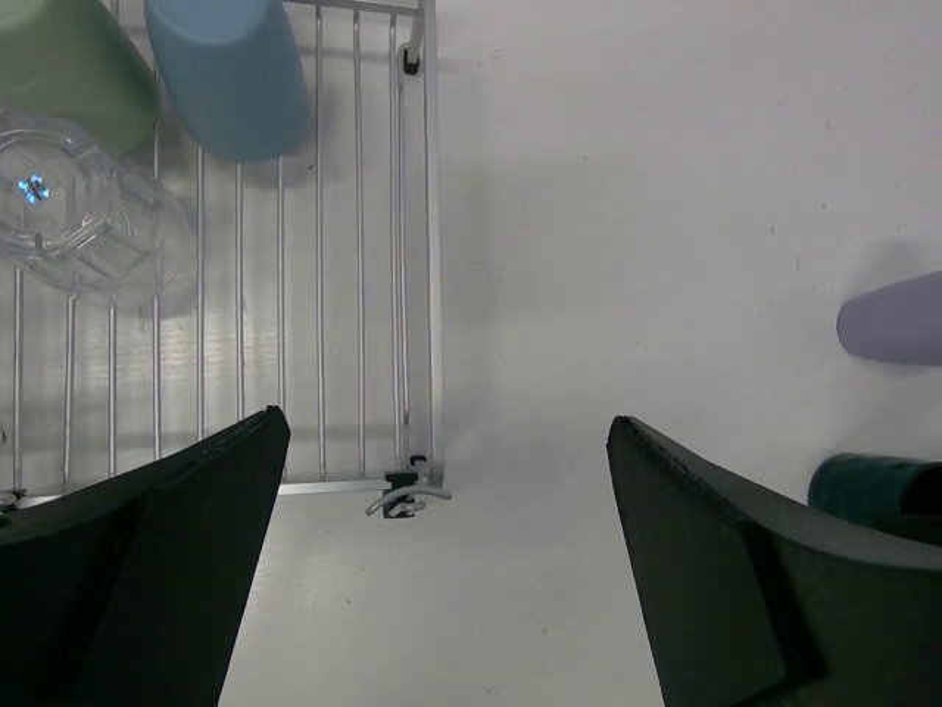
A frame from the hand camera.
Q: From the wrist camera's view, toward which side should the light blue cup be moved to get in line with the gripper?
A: Right.
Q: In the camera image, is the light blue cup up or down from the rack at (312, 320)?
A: Up.
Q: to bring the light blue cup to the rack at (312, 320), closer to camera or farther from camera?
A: Farther.
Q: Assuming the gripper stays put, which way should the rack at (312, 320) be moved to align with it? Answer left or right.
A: Right.
